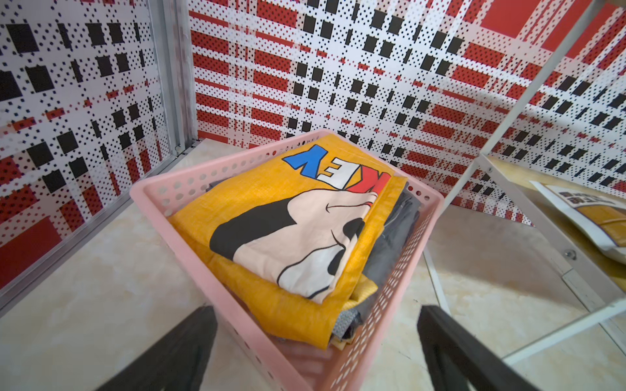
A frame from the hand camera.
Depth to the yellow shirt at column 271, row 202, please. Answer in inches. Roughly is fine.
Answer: That's 10 inches.
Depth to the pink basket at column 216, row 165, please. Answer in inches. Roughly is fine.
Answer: That's 11 inches.
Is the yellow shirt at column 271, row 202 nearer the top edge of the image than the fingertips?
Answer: Yes.
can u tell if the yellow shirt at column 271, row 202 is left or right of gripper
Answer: Left, no doubt.
